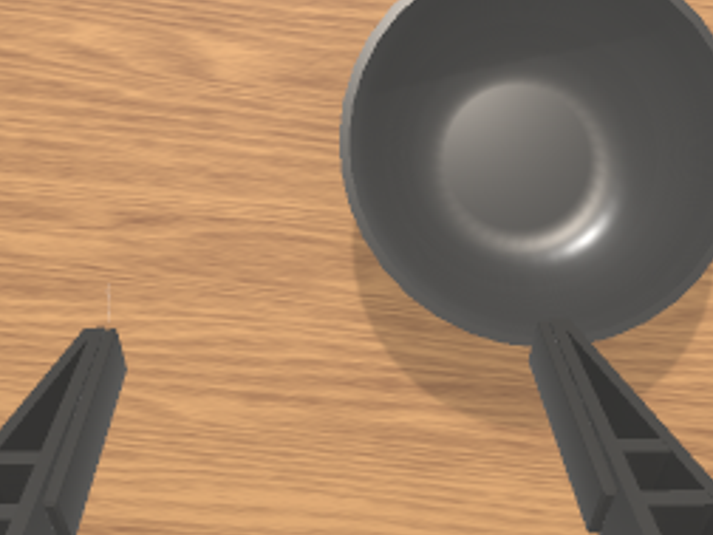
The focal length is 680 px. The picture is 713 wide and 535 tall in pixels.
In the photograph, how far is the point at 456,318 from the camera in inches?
7.99

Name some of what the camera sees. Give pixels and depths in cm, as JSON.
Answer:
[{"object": "bowl", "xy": [544, 142], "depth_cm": 23.2}]

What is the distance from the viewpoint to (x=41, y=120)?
230mm

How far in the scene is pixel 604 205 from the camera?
0.23m

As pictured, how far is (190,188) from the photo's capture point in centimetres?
23.2
